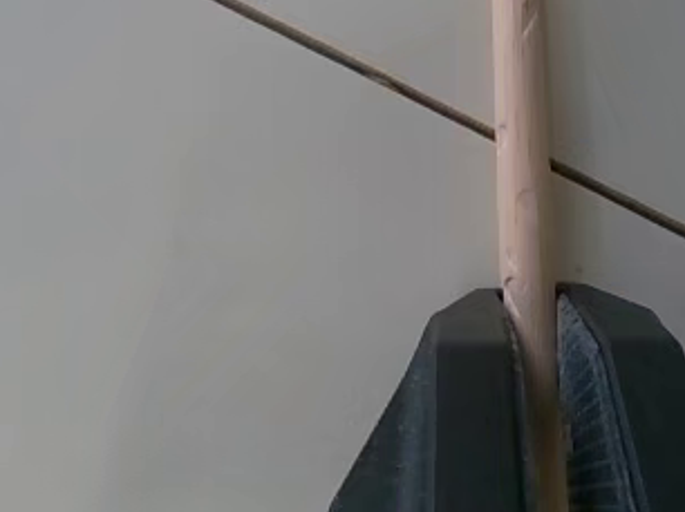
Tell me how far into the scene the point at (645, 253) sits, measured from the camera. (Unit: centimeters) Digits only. 10.5
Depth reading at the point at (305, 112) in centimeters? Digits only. 10.7
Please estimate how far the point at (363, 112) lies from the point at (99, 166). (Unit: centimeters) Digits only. 3.1
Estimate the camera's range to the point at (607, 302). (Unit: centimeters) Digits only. 9.4
